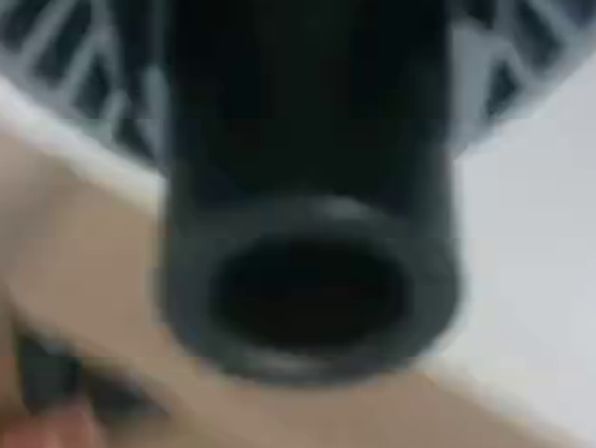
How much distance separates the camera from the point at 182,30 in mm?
125

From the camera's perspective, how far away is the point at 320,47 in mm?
115

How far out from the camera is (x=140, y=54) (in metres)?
0.119

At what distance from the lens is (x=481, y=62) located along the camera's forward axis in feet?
0.390

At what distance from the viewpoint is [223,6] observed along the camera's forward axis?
0.398 ft

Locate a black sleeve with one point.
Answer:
[310, 151]
